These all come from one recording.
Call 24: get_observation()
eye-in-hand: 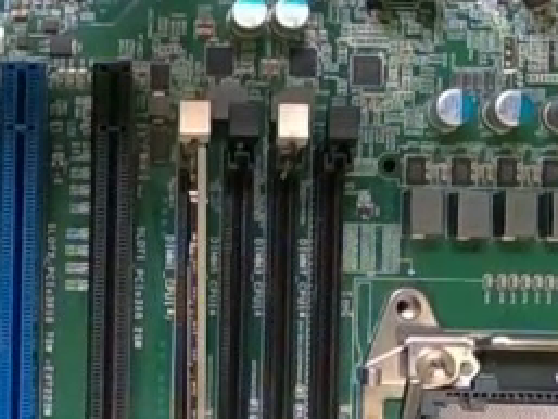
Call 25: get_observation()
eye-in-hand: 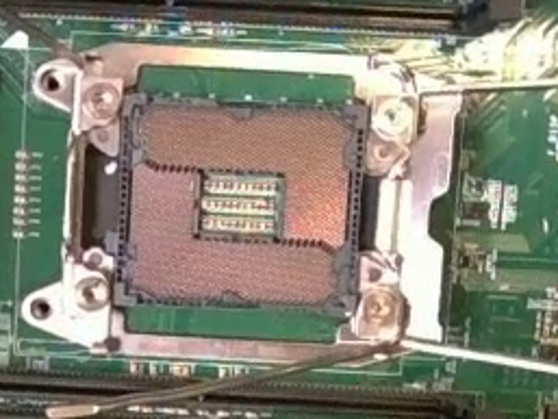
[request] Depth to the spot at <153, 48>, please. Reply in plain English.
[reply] Depth: 209 mm.
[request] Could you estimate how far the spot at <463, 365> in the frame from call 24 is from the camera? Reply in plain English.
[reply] Depth: 200 mm.
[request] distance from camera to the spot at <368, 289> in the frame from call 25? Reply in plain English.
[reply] Estimated at 214 mm.
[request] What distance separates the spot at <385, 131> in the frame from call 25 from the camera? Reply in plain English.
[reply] Estimated at 212 mm.
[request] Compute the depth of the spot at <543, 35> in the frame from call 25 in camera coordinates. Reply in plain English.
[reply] The camera is 222 mm from the spot at <543, 35> in the frame from call 25.
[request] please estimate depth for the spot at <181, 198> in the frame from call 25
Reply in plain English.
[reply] About 209 mm from the camera.
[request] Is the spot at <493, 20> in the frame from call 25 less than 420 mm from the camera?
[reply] yes
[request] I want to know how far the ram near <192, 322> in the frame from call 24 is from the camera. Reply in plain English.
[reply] The depth is 193 mm.
